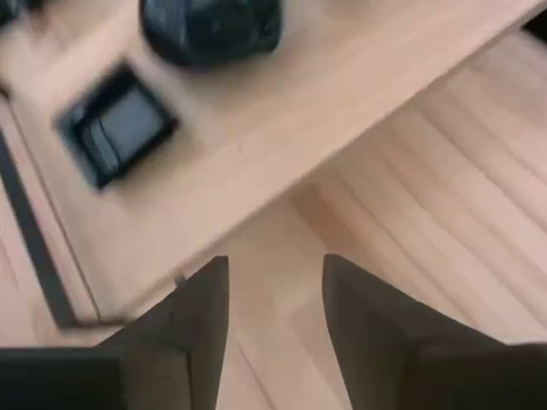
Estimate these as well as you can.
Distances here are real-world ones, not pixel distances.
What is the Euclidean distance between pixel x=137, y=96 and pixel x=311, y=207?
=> 186 millimetres
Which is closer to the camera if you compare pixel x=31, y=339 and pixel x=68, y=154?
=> pixel x=68, y=154
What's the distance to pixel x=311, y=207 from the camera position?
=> 346 millimetres
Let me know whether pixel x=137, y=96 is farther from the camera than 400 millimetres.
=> no
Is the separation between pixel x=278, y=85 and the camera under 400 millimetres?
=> yes
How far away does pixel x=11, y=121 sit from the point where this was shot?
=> 244 millimetres
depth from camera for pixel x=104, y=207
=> 214 millimetres
